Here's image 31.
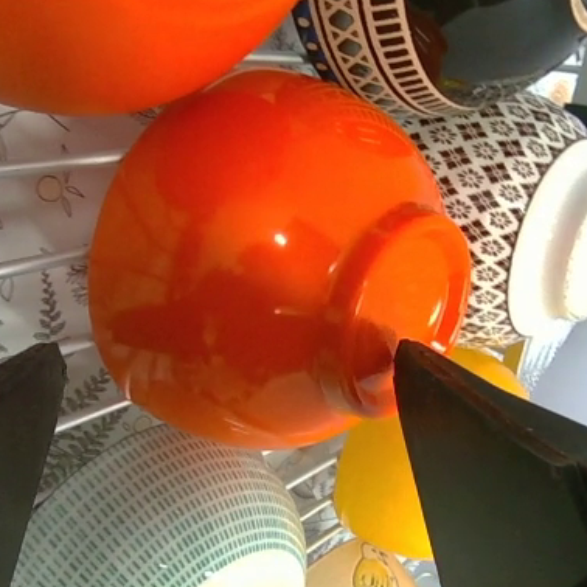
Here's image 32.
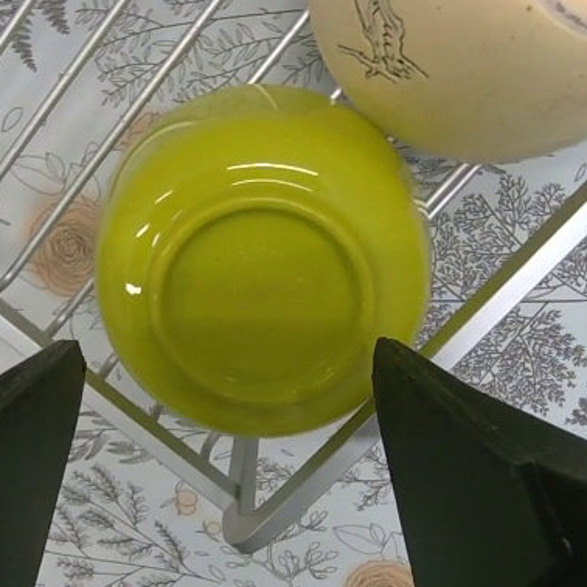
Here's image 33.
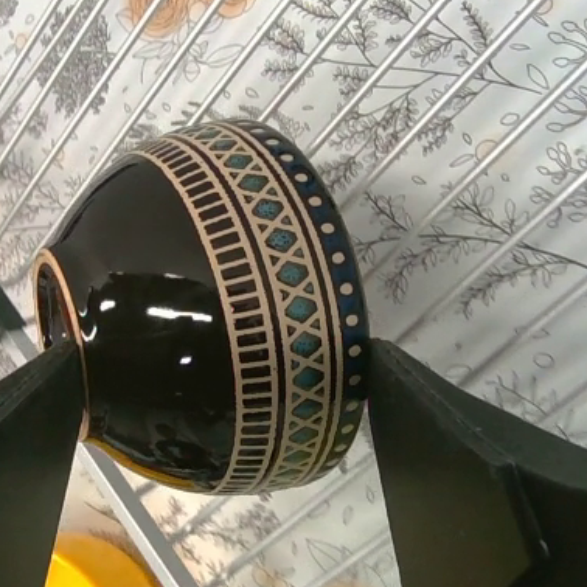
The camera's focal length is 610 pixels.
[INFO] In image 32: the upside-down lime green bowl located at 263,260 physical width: 3.5 inches.
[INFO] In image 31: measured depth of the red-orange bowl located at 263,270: 5.2 inches.
